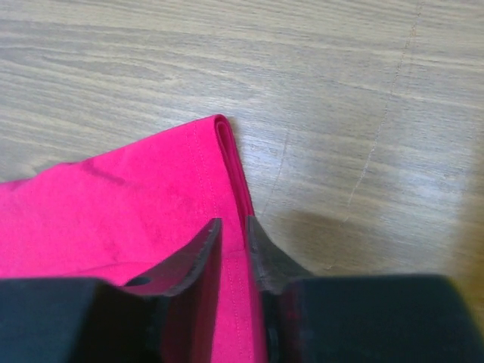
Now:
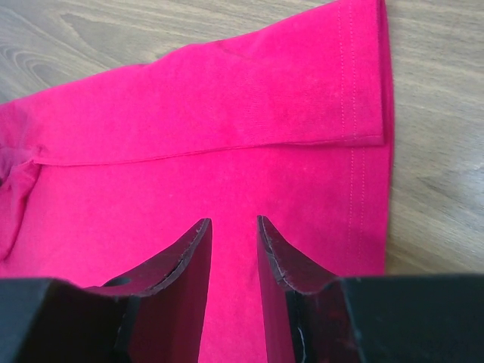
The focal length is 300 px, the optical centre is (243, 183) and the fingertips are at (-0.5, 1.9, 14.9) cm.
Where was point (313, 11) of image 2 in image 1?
[166, 133]
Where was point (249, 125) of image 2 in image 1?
[129, 243]
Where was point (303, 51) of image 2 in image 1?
[164, 171]
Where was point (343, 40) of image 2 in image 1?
[196, 161]
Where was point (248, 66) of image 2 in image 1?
[118, 186]
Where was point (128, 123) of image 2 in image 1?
[15, 243]
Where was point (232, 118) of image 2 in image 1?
[113, 237]
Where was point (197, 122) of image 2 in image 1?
[81, 241]
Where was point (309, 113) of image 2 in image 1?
[180, 231]
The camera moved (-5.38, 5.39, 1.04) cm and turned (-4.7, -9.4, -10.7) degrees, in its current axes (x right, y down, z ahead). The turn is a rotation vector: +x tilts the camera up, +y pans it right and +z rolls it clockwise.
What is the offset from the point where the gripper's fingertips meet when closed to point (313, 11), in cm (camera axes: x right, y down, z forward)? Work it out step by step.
Same point in image 1: (166, 133)
Lens distortion: small
With the camera's turn undone = (166, 133) rotated by (4.7, 9.4, 10.7) degrees = (228, 100)
Parallax in y = 100 − 11 = 89 px
Pixels from centre = 100 − 183 = -83 px
Depth = (focal length × move down − pixels from centre × move ahead) / parallax = (300 × 5.39 − (-83) × 1.04) / 89 = (1617 − (-86.32)) / 89 = 1703.32 / 89 = 19.1 cm
Right of the camera ≈ 4.5 cm
Down from the camera ≈ -11.1 cm
From the fingertips = (right, down, depth) − fingertips = (4.5, -11.1, 19.1) − (-0.5, 1.9, 14.9) = (5.0, -13.0, 4.2) cm
Would the fingertips close on that exact spot? no
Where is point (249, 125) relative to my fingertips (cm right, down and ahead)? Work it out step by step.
Same point in image 1: (129, 243)
Lens distortion: small
With the camera's turn undone = (129, 243) rotated by (4.7, 9.4, 10.7) degrees = (177, 199)
Parallax in y = 199 − 125 = 74 px
Pixels from centre = 199 − 183 = 16 px
Depth = (focal length × move down − pixels from centre × move ahead) / parallax = (300 × 5.39 − 16 × 1.04) / 74 = (1617 − 16.64) / 74 = 1600.36 / 74 = 21.6 cm
Right of the camera = (x − centre x) × depth / focal length = (249 − 243) × 21.6 / 300 = 0.4 cm
Down from the camera = (y − centre y) × depth / focal length = (125 − 183) × 21.6 / 300 = -4.2 cm
From the fingertips = (right, down, depth) − fingertips = (0.4, -4.2, 21.6) − (-0.5, 1.9, 14.9) = (0.9, -6.1, 6.7) cm
Would the fingertips close on that exact spot? no
